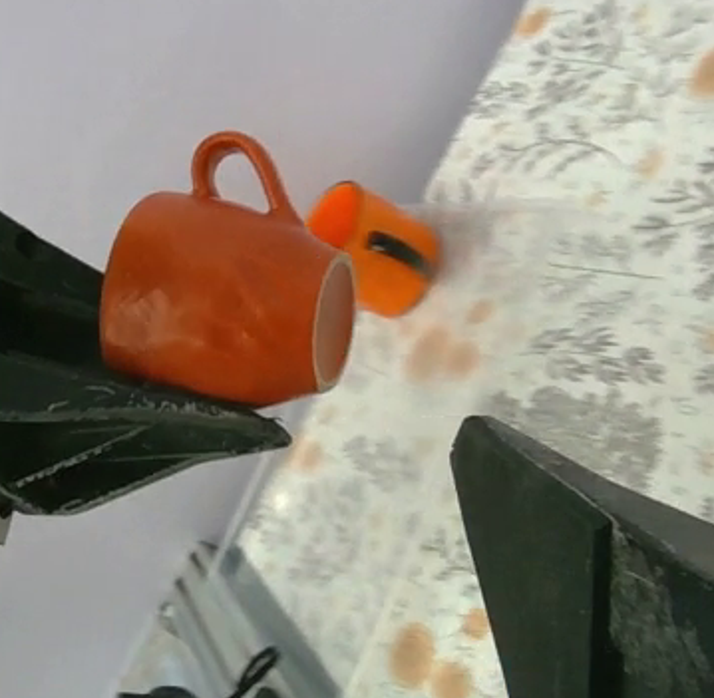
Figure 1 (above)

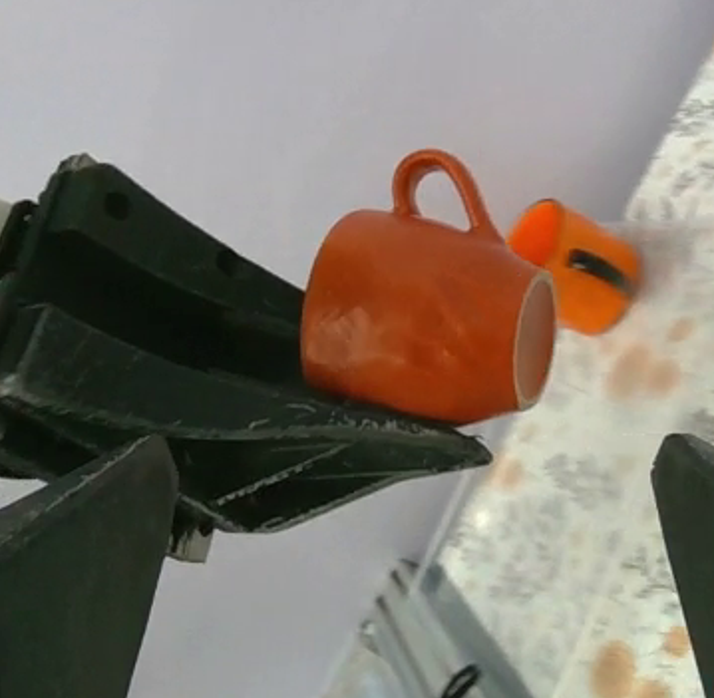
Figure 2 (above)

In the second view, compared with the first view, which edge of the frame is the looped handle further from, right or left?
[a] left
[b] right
[a]
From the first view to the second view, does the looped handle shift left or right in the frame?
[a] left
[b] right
[b]
